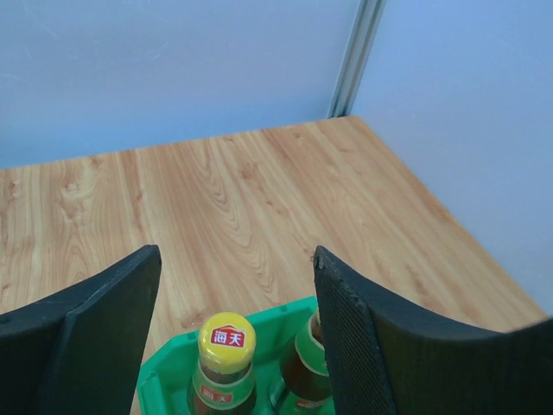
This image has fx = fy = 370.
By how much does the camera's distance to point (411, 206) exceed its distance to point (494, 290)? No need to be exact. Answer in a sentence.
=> The front-to-back separation from point (494, 290) back to point (411, 206) is 4 inches.
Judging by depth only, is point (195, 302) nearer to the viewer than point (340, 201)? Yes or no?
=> yes
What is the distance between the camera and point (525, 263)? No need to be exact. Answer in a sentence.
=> From the look of it, point (525, 263) is 20 inches from the camera.
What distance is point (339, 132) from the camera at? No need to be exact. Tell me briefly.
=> The range from the camera to point (339, 132) is 28 inches.
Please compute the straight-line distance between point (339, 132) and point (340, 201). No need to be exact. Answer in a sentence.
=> In the real scene, point (339, 132) and point (340, 201) are separated by 7 inches, point to point.
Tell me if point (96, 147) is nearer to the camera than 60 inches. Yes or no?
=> yes
